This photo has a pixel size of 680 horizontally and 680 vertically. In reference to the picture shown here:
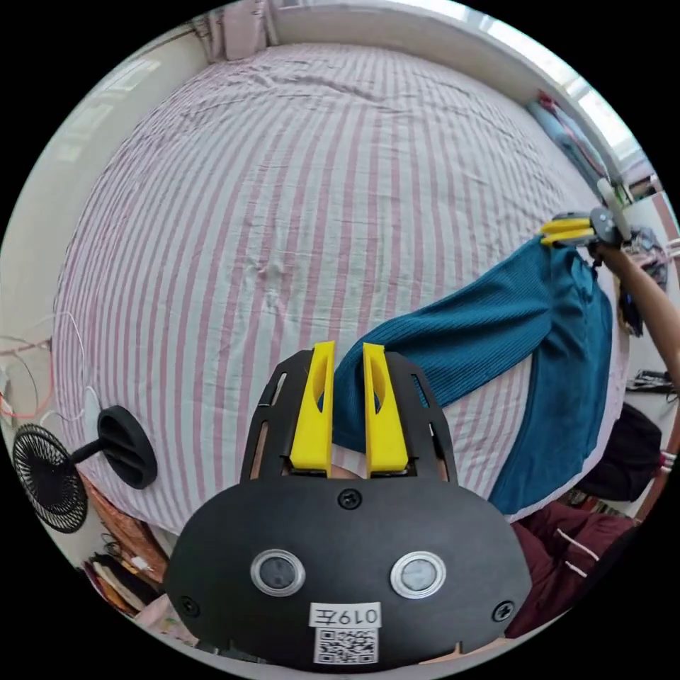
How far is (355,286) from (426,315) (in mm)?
116

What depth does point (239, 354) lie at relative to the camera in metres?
0.256

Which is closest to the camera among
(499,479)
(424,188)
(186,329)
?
(186,329)

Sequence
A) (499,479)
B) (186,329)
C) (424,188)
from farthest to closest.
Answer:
(499,479), (424,188), (186,329)

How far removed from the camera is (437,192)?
0.289m

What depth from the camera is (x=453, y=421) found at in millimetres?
318

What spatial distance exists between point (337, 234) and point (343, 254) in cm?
3.3

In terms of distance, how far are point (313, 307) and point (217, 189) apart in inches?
11.08

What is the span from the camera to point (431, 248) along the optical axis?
0.290 m

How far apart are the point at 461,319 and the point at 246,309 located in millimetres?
326

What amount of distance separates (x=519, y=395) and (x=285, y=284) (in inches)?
20.96

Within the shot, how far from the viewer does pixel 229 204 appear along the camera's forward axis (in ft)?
0.803

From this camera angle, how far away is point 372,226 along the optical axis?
276 mm

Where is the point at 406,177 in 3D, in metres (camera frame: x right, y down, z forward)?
(0.115, -0.306, 0.280)

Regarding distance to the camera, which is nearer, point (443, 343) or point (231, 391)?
point (231, 391)

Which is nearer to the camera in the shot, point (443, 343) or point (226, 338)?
point (226, 338)

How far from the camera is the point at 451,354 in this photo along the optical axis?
0.292 meters

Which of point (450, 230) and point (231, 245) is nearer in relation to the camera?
point (231, 245)

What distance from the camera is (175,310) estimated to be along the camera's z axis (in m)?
0.244

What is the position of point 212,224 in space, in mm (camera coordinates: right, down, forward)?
(-208, -190, 242)

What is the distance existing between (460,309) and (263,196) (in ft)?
1.215

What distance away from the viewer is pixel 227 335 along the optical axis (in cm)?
25.2

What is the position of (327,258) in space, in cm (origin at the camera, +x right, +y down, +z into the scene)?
(-2.3, -12.3, 27.0)
